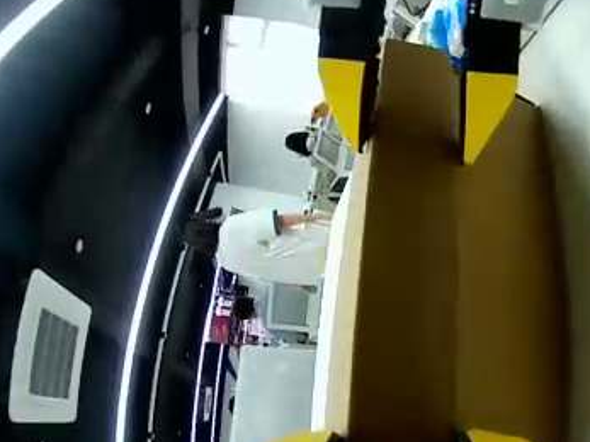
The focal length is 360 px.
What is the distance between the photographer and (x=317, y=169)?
4.138 m

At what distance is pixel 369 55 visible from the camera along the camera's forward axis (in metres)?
0.136

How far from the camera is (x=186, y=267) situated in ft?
17.468

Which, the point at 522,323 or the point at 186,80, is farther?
the point at 186,80

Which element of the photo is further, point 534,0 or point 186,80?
point 186,80

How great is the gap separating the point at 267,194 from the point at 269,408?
474.4cm

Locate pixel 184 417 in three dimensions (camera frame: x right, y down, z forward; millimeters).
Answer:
(-1909, 2894, 4845)

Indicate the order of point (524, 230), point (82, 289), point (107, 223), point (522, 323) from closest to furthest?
point (522, 323) < point (524, 230) < point (82, 289) < point (107, 223)

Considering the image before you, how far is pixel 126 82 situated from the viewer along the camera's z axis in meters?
2.985

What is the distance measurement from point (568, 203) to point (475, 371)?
0.367ft

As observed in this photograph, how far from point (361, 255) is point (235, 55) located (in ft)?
18.128

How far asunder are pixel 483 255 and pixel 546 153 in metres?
0.099

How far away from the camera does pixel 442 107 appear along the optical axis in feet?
0.547

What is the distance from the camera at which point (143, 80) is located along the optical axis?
3276 millimetres

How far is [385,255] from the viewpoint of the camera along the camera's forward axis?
13.2cm

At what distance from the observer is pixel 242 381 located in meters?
1.105

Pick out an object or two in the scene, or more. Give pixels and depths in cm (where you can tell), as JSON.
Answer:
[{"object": "shoe box lid", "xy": [408, 359], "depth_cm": 11.5}, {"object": "square white vent grille", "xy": [48, 347]}, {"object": "dark ceiling", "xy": [9, 208]}]

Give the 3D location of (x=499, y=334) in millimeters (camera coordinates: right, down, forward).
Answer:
(83, 46, 125)
